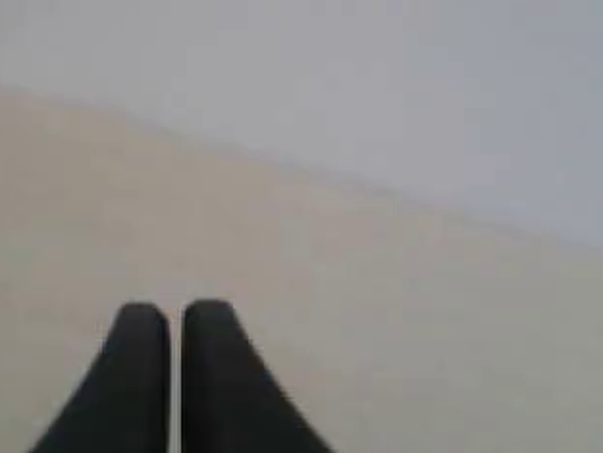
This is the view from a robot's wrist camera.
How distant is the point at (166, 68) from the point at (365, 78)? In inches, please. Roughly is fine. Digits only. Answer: 6
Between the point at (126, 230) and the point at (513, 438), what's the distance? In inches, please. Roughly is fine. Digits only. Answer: 9
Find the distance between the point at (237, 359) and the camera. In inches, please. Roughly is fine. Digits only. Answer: 4
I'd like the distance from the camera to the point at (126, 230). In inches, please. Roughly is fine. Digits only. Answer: 22
